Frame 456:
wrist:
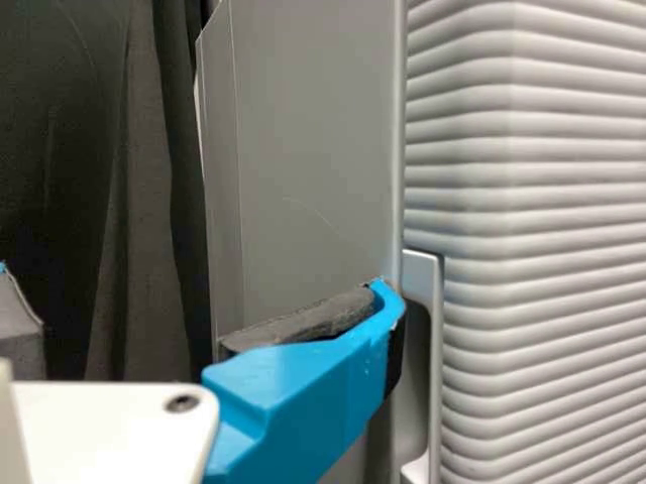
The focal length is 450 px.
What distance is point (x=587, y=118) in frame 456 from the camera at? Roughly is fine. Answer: About 0.13 metres.
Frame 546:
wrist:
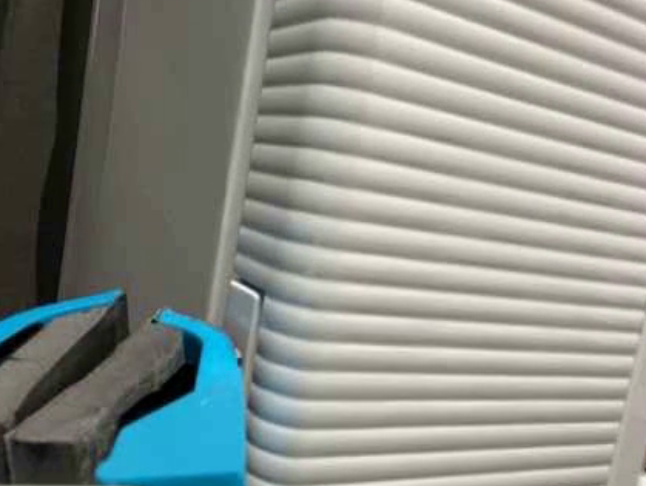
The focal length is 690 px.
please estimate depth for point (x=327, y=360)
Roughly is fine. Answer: 0.16 metres, roughly.
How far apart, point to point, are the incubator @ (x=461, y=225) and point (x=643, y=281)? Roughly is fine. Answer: About 0.07 metres.
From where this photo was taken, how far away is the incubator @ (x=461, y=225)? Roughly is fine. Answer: Maybe 0.17 metres.
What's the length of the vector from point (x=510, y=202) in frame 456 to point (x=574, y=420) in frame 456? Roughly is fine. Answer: About 0.07 metres apart.
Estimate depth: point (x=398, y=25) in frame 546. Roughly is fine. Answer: Roughly 0.16 metres from the viewpoint.
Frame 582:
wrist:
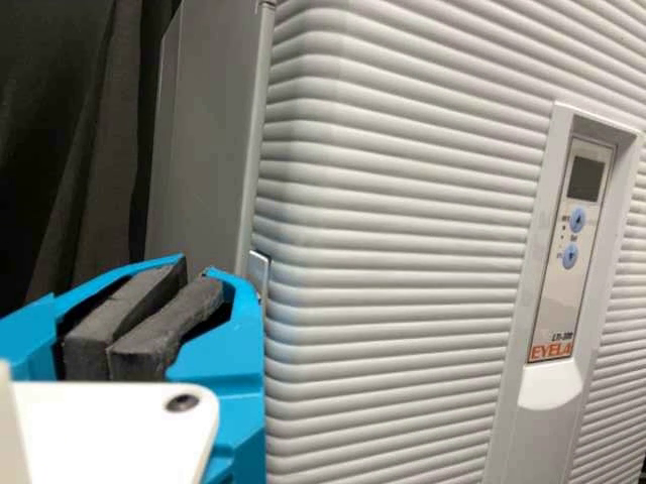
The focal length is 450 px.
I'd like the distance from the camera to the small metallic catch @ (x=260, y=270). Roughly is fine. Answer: About 0.17 metres from the camera.
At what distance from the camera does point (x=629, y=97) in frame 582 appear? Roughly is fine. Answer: Looks like 0.23 metres.
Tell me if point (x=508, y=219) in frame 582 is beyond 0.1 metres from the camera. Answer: Yep
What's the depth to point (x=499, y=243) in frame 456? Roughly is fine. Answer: About 0.13 metres from the camera.
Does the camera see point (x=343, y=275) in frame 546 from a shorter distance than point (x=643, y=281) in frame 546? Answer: Yep
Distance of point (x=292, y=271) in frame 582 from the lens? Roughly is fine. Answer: Looks like 0.16 metres.
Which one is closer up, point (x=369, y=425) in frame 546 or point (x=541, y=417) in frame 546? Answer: Point (x=369, y=425) in frame 546, it seems.
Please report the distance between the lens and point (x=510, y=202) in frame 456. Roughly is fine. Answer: I'd estimate 0.13 metres.
